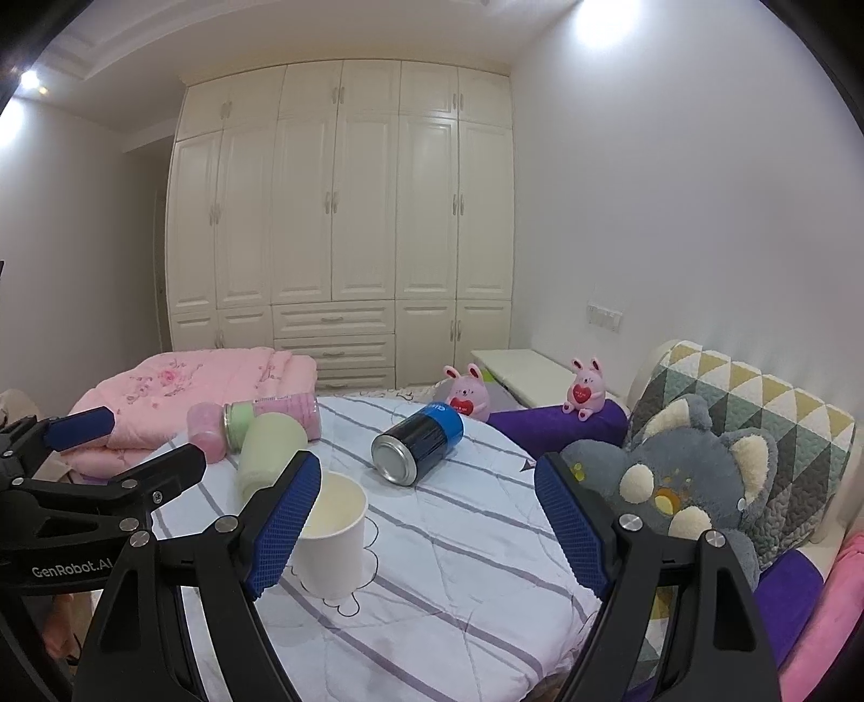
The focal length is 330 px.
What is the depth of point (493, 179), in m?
1.90
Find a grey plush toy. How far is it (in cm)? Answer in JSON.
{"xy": [688, 481], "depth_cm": 48.5}
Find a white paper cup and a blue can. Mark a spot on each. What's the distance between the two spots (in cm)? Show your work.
White paper cup: pixel (328, 552), depth ≈ 18.2 cm
Blue can: pixel (409, 449), depth ≈ 34.2 cm
Offset across the image ≈ 5.5 cm
Depth offset = 34.2 − 18.2 = 16.0 cm
Straight-line distance = √(offset across the image² + depth offset²) = √(5.5² + 16.0²) = 16.9 cm
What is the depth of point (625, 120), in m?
0.88
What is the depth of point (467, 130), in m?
1.77
